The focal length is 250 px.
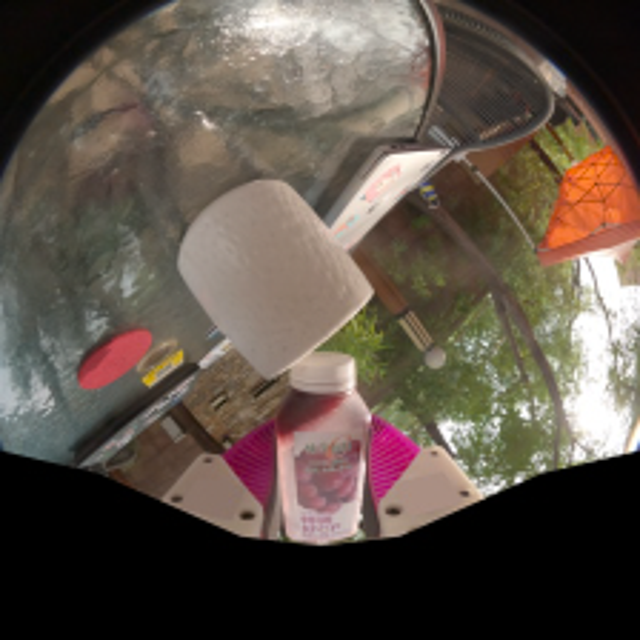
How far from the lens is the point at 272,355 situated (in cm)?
13.7

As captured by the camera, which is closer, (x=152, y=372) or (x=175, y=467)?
(x=152, y=372)

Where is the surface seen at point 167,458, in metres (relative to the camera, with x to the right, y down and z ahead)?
(-2.820, 2.556, 3.331)

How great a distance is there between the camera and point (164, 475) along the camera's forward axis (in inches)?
130.51

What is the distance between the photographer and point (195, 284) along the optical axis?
0.457ft

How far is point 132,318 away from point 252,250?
11.9 centimetres

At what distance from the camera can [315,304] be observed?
12.9 cm

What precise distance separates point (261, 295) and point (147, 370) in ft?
0.824

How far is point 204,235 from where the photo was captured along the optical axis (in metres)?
0.123

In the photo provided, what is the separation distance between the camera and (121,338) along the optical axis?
15.1 centimetres

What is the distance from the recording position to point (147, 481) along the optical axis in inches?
128.85

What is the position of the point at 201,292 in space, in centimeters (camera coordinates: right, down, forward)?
(-7.3, -1.6, 14.0)

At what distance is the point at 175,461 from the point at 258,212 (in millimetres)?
4861

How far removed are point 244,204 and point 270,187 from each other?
21mm

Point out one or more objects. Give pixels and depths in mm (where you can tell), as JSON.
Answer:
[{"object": "white cup", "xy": [272, 275], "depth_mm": 126}, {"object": "small water bottle", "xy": [321, 458]}, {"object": "worktop", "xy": [172, 401]}]

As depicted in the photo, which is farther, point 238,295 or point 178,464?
point 178,464

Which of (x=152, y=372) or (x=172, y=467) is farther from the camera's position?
(x=172, y=467)

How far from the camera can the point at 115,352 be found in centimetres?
15.6
